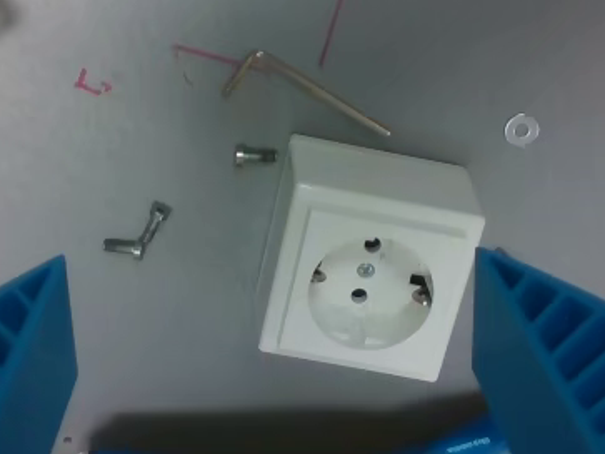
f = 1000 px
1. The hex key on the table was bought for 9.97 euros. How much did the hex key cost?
9.97 euros
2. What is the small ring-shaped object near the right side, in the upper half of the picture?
a metal washer
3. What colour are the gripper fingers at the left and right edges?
The gripper fingers are blue.
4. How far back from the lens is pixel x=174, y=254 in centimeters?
~31.0 cm
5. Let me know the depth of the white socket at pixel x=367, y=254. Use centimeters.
~28.4 cm
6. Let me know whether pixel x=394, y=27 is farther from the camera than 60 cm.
no
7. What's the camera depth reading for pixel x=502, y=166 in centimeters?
~30.2 cm
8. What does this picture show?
A grey surface seen from above between two blue gripper fingers, with a white power socket, a hex key, some screws and a washer on it.
